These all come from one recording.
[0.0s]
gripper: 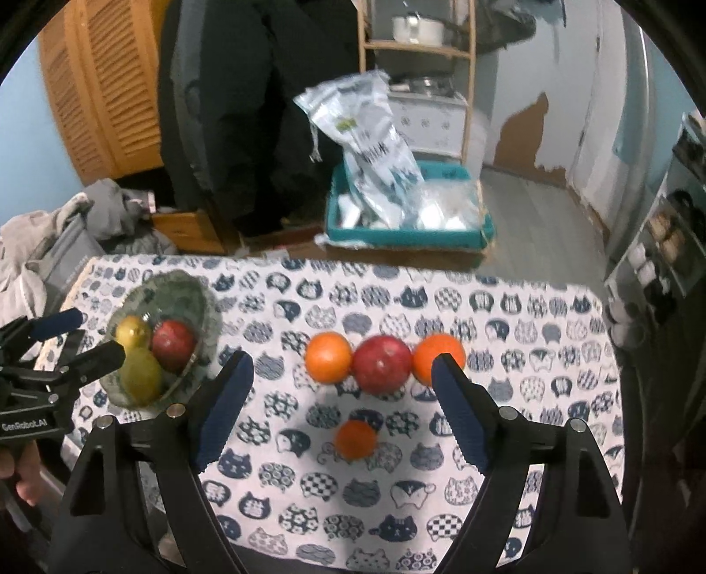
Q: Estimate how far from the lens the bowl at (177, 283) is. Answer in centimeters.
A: 43.3
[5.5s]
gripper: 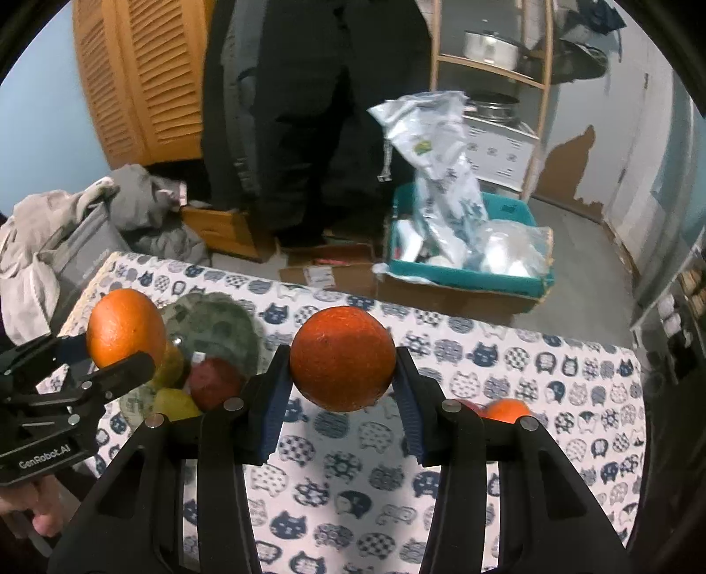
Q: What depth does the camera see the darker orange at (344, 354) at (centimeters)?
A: 9.6
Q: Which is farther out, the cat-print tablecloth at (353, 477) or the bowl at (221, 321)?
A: bowl
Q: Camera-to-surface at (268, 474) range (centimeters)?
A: 23.7
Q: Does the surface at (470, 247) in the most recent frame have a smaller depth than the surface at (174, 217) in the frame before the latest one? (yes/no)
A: yes
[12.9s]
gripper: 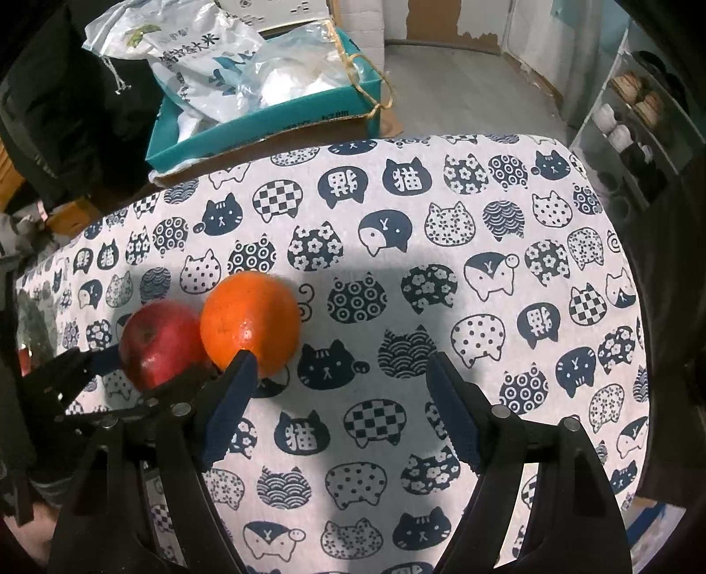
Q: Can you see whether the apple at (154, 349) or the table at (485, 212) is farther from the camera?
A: table
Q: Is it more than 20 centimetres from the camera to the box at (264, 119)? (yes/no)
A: yes
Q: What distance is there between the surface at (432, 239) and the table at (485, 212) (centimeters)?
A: 5.3
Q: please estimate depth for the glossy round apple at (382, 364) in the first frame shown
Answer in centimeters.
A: 27.8
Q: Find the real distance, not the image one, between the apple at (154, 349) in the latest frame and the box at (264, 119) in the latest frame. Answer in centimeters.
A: 30.1
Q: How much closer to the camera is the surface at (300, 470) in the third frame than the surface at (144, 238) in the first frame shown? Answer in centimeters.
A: 68.8
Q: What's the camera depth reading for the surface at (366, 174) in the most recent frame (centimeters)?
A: 19.8
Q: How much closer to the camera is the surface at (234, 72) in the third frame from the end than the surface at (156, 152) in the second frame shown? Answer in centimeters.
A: 28.8
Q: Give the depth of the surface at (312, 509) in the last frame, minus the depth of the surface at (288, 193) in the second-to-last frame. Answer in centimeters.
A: -40.7
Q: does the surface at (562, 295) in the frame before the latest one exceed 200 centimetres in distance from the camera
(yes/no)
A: no
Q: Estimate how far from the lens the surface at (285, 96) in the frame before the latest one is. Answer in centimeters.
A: 39.3
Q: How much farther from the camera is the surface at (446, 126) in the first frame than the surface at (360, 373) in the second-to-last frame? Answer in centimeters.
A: 49.9
